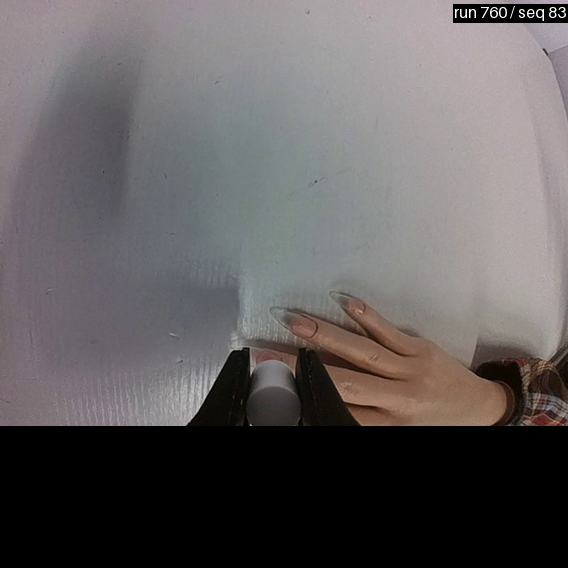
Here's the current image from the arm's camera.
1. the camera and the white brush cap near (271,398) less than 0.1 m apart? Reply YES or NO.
YES
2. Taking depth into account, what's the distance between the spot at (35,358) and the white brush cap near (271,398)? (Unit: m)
approx. 0.115 m
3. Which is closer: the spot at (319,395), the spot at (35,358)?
the spot at (319,395)
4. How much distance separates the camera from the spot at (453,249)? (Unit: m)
approx. 0.206 m
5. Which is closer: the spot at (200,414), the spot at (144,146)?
the spot at (200,414)
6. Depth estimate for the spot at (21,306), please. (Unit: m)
approx. 0.096 m
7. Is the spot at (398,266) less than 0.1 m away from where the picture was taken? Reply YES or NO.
NO
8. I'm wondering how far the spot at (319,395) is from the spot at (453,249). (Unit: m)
approx. 0.192 m
